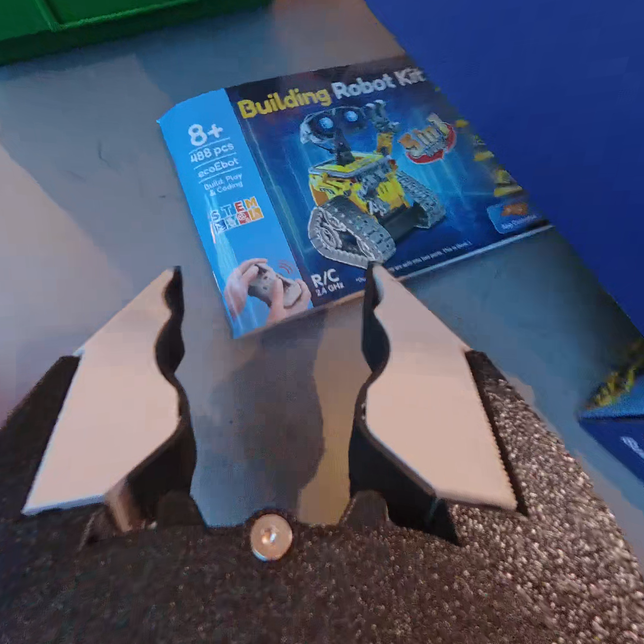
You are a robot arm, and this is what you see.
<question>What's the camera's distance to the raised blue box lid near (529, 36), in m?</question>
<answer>Roughly 0.100m</answer>
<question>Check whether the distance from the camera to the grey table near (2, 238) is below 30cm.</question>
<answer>Yes</answer>
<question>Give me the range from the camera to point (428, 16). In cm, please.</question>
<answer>Roughly 11.2cm</answer>
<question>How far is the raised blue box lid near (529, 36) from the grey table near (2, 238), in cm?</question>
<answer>Roughly 22.2cm</answer>
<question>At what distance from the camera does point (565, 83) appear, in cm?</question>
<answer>Roughly 10.2cm</answer>
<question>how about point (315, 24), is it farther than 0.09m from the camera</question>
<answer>Yes</answer>
